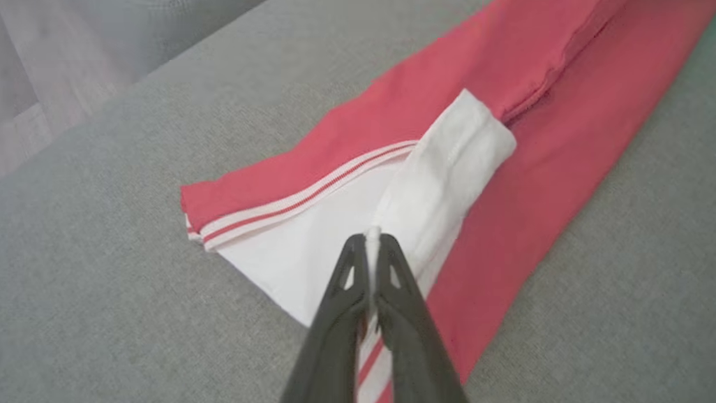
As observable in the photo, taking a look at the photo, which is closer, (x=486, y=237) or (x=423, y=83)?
(x=486, y=237)

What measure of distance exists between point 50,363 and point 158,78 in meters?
0.243

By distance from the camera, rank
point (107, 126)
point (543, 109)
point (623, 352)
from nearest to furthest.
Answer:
point (623, 352), point (543, 109), point (107, 126)

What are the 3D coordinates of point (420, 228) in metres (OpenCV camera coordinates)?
(0.022, 0.010, 0.119)

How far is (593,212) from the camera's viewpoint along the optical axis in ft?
0.646

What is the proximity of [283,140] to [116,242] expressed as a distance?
0.419ft

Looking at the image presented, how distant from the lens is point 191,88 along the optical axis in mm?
295

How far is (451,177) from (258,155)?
148 millimetres

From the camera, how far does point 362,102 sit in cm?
22.6

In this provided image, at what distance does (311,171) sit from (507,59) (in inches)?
6.19

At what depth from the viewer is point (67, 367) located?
7.43 inches

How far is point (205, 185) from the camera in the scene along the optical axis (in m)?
0.220

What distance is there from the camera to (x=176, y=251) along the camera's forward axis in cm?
21.3

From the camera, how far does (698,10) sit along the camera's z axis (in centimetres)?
25.1

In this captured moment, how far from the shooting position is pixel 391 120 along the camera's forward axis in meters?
0.215

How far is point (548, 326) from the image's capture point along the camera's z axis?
17.3cm

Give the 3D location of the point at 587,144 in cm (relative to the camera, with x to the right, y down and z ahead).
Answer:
(14.1, -3.5, 20.3)

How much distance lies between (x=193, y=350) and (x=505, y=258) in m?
0.175

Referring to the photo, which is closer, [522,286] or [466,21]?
[522,286]

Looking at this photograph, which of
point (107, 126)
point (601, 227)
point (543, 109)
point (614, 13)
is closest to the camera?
point (601, 227)

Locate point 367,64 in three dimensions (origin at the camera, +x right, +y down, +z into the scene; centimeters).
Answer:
(0.7, -10.6, 26.7)

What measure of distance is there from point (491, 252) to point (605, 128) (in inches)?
4.49
